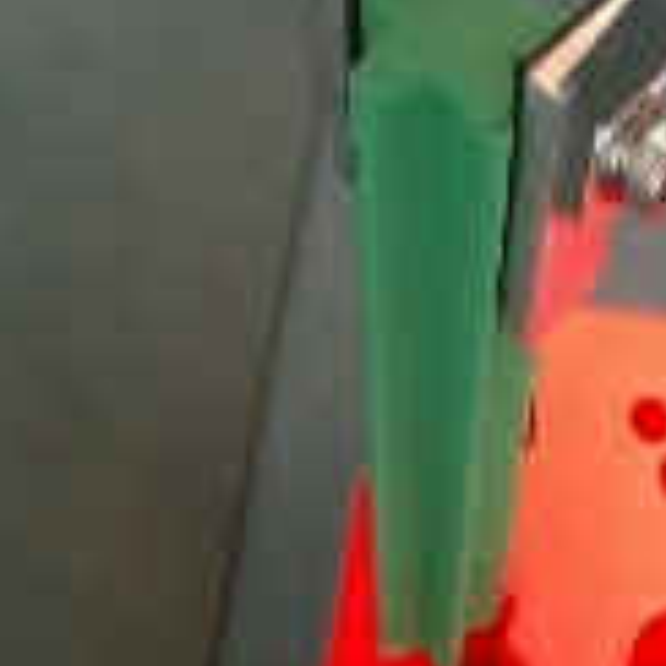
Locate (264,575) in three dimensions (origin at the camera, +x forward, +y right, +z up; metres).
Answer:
(0.334, -0.026, -0.071)

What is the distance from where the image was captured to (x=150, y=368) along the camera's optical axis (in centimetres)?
33.5

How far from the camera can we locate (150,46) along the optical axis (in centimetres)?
39.4

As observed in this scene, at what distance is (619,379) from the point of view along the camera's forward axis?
11.90 inches

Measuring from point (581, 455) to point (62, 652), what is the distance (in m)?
0.18

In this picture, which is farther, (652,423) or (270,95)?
(270,95)

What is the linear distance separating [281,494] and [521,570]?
0.389 ft

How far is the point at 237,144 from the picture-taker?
417 mm

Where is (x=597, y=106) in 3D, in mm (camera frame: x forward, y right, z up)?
(102, 32, 21)

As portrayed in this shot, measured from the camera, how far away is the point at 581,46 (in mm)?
99

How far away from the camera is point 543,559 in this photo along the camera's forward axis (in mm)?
268

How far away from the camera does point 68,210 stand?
33.1 cm

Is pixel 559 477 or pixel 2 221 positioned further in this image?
pixel 2 221

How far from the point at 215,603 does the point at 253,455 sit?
59 mm

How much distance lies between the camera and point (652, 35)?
0.326 feet

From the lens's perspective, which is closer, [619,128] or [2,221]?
[619,128]

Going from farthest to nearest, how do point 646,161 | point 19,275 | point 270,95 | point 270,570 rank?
point 270,95 → point 270,570 → point 19,275 → point 646,161

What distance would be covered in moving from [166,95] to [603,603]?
251mm

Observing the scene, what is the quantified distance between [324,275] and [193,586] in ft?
0.48

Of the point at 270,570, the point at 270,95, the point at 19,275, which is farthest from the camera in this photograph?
the point at 270,95

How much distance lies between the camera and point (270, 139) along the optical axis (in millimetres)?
438

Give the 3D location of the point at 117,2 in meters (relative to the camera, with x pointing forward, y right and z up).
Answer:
(0.389, -0.094, 0.109)

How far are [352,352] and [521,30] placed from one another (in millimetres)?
276
